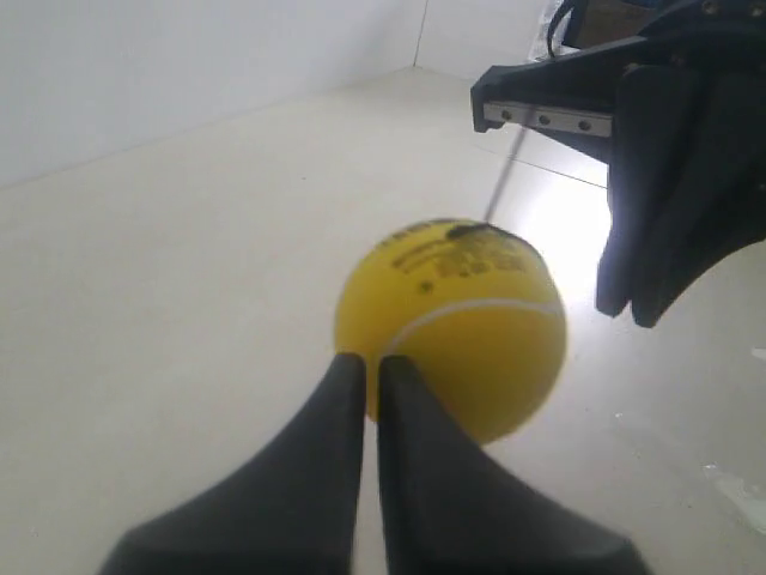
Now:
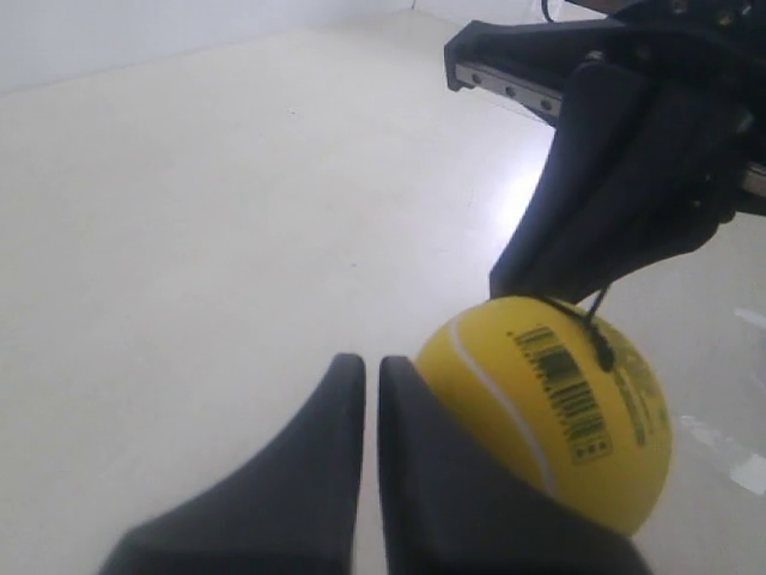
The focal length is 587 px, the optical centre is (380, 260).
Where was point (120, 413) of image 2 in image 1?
[147, 492]
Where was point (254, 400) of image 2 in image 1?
hidden
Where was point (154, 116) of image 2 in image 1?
[174, 190]
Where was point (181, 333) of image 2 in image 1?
[203, 407]
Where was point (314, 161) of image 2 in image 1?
[326, 224]
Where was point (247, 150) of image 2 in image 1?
[262, 217]
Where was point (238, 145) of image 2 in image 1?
[253, 213]
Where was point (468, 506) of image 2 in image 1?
on the gripper
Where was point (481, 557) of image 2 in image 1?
on the gripper
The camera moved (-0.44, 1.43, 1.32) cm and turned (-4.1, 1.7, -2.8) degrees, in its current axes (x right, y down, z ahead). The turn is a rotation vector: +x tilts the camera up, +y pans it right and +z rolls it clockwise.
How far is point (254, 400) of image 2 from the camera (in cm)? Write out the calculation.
Same point in image 1: hidden, so can't triangulate
Estimated depth ≈ 31.1 cm
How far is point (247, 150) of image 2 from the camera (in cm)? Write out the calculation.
Same point in image 1: (262, 217)
Lens distortion: small
With the camera's turn undone = (262, 217) rotated by (4.1, -1.7, 2.8) degrees = (246, 168)
Parallax in y = 168 - 150 = 18 px
Pixels from centre = 168 - 260 = -92 px
Depth = (focal length * move down - pixels from centre * move ahead) / parallax = (587 * 1.43 - (-92) * 1.32) / 18 = (839.41 - (-121.44)) / 18 = 960.85 / 18 = 53.4 cm
